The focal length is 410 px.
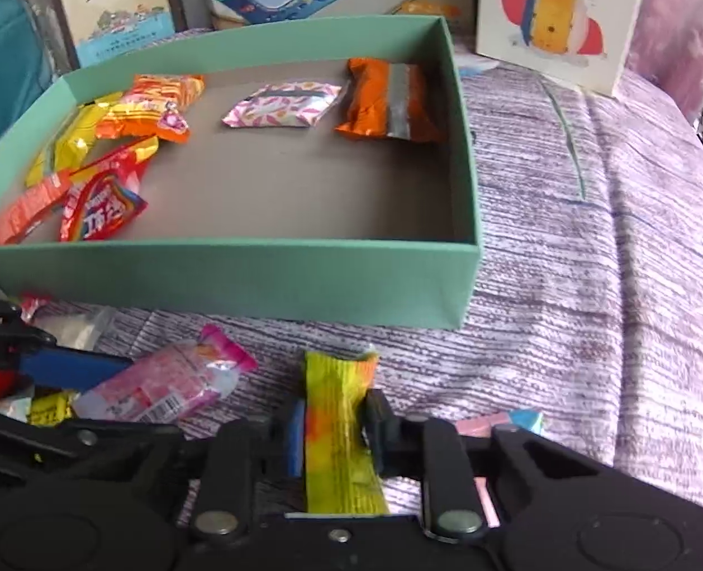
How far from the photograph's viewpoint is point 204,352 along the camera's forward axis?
0.18 m

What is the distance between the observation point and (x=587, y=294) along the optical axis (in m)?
0.19

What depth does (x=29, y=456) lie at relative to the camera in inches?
3.18

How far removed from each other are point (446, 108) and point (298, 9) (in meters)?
0.28

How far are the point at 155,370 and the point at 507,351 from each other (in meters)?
0.15

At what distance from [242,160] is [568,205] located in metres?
0.21

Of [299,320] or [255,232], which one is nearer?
[299,320]

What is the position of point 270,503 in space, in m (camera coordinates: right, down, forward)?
(-0.029, 0.079, 0.134)

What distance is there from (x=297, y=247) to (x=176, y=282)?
0.222 feet

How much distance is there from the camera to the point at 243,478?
6.7cm

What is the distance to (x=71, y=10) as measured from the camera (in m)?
0.36

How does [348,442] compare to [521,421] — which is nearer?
[348,442]

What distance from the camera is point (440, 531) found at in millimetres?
53

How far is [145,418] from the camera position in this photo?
0.500ft

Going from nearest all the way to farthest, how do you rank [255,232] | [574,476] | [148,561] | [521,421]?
[148,561] → [574,476] → [521,421] → [255,232]

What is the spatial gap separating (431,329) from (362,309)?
0.03 meters

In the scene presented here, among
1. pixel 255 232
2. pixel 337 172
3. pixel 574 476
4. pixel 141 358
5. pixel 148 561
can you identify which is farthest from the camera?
pixel 337 172

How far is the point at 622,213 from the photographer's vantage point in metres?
0.21

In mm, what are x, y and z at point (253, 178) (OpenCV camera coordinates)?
(-61, -68, 251)

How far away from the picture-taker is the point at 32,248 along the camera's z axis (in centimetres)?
16.6

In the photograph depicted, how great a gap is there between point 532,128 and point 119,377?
0.976ft

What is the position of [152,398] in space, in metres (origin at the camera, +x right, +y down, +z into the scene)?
(-0.084, 0.047, 0.157)

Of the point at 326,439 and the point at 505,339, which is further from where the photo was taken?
the point at 505,339
